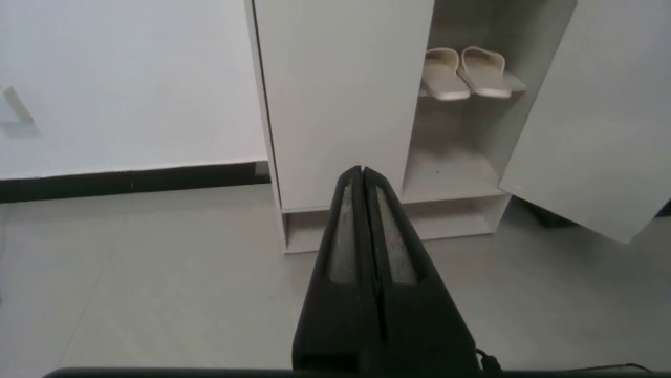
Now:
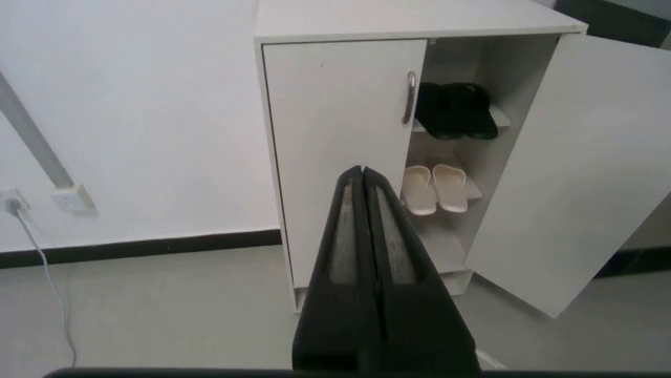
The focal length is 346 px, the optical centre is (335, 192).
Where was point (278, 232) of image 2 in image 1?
[266, 164]
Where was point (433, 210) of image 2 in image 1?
[466, 95]
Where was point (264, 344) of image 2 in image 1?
[245, 291]
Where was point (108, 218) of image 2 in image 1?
[52, 141]
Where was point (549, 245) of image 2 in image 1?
[629, 130]
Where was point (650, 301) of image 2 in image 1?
out of view
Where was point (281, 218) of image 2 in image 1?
[259, 80]
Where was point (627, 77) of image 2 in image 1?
out of view
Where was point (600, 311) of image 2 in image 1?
[668, 253]
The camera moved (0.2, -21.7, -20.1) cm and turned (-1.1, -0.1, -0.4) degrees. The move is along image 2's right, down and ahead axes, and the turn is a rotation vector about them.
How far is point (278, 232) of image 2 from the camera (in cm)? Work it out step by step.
Same point in image 1: (266, 164)
Lens distortion: small
Corrected for the turn = (266, 164) rotated by (1.1, 0.1, 0.4) degrees = (267, 157)
Disparity in y = 157 - 232 = -75 px
Pixels from centre = 157 - 192 = -35 px
Depth = (focal length × move down - pixels from centre × move ahead) / disparity = (346 × (-21.7) - (-35) × (-20.1)) / (-75) = (-7508.2 - 703.5) / (-75) = -8211.7 / (-75) = 109.5 cm
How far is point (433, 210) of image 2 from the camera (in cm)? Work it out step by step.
Same point in image 1: (466, 95)
Lens distortion: small
Corrected for the turn = (466, 95) rotated by (1.1, 0.1, 0.4) degrees = (468, 89)
Disparity in y = 89 - 210 = -121 px
Pixels from centre = 89 - 192 = -103 px
Depth = (focal length × move down - pixels from centre × move ahead) / disparity = (346 × (-21.7) - (-103) × (-20.1)) / (-121) = (-7508.2 - 2070.3) / (-121) = -9578.5 / (-121) = 79.2 cm
